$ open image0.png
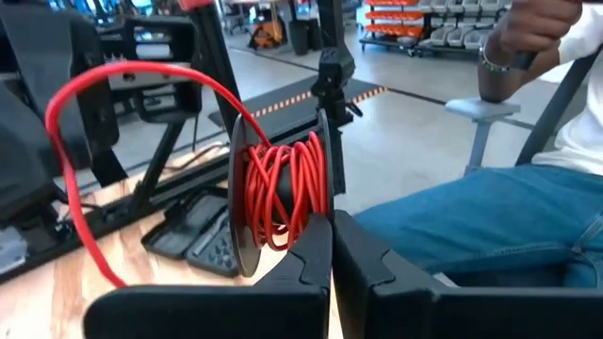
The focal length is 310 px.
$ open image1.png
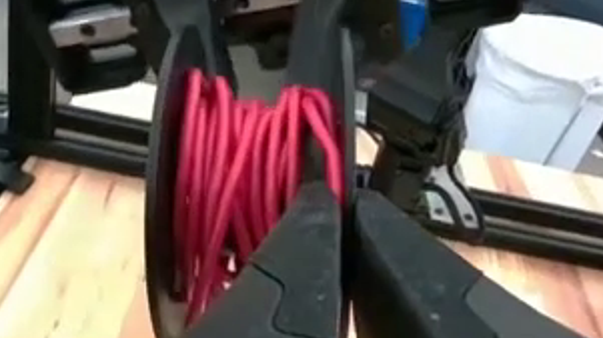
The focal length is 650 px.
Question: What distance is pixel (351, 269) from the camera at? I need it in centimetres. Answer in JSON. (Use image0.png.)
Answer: {"result_cm": 7.4}

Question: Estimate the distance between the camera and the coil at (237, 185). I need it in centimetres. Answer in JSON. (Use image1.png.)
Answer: {"result_cm": 11.7}

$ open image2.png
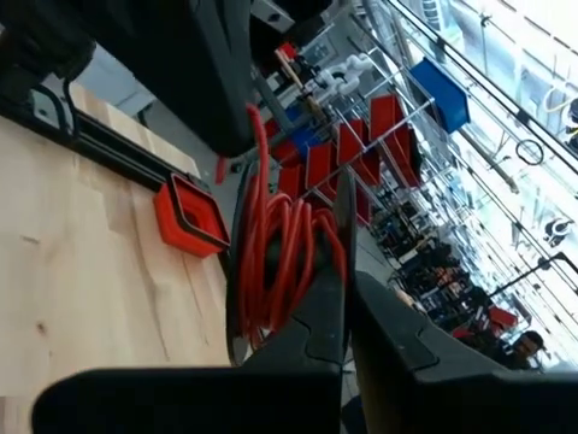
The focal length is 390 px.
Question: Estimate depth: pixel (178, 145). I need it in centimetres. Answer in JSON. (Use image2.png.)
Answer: {"result_cm": 297.9}

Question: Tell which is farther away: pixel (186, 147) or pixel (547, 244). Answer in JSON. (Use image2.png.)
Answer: {"result": "pixel (547, 244)"}

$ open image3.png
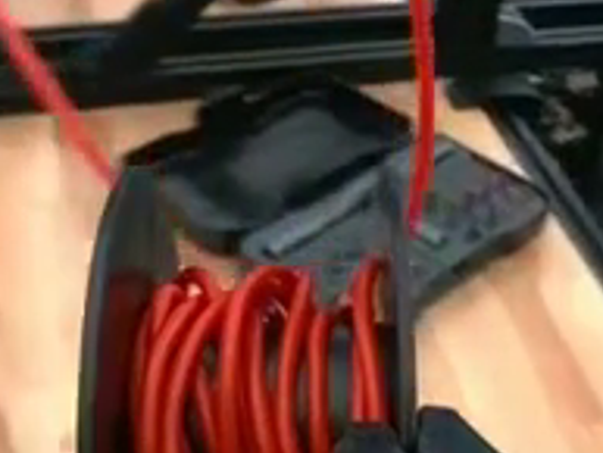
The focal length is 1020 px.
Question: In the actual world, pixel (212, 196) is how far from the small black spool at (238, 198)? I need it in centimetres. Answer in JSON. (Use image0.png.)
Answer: {"result_cm": 48.3}

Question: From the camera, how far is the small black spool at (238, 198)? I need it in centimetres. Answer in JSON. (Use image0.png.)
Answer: {"result_cm": 12.0}

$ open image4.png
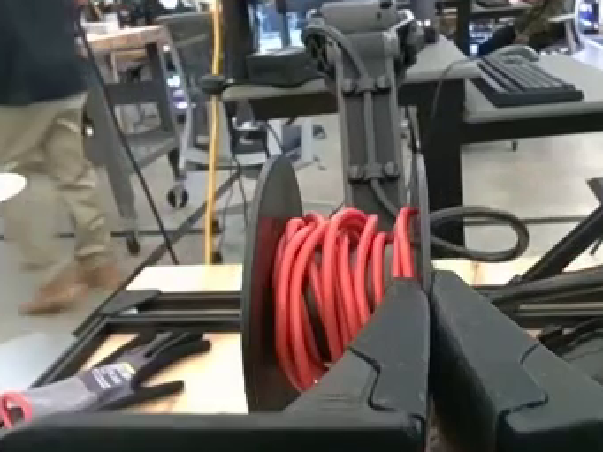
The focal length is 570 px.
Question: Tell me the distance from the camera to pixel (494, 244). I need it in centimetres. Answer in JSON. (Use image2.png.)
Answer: {"result_cm": 455.4}

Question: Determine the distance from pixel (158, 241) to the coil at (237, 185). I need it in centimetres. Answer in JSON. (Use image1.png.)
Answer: {"result_cm": 1.8}

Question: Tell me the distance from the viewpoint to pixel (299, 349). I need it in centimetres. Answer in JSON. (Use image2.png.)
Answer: {"result_cm": 6.2}

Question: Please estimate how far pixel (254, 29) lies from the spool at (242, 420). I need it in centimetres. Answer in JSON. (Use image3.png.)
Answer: {"result_cm": 59.8}

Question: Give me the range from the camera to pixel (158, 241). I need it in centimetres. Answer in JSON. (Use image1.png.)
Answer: {"result_cm": 11.9}

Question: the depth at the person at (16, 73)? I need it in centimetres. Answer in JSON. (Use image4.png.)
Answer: {"result_cm": 215.9}

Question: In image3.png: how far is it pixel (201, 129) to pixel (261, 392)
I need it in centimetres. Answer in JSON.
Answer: {"result_cm": 48.8}

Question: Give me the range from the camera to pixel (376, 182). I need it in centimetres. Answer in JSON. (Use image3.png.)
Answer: {"result_cm": 55.1}

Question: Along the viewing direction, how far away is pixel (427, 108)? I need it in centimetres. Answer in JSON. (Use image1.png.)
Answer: {"result_cm": 56.5}

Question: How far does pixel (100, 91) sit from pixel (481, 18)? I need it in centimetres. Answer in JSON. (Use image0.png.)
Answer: {"result_cm": 380.8}

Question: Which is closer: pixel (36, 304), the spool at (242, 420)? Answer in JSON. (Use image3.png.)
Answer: {"result": "spool at (242, 420)"}

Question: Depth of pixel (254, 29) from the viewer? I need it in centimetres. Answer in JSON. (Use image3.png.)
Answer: {"result_cm": 69.2}

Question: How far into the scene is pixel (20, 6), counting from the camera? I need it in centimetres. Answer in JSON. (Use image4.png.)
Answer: {"result_cm": 211.2}

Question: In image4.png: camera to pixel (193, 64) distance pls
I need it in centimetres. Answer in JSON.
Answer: {"result_cm": 274.3}

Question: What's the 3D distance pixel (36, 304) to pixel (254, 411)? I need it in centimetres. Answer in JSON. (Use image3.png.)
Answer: {"result_cm": 40.4}

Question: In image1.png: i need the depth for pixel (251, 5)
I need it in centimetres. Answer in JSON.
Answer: {"result_cm": 21.9}

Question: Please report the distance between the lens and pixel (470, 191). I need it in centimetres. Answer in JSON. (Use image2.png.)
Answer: {"result_cm": 471.1}

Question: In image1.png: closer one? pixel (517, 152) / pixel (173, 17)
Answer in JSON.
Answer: {"result": "pixel (173, 17)"}

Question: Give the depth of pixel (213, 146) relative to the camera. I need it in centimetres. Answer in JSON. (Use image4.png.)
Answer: {"result_cm": 120.6}

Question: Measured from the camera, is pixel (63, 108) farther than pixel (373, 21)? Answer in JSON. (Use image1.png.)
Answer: {"result": true}

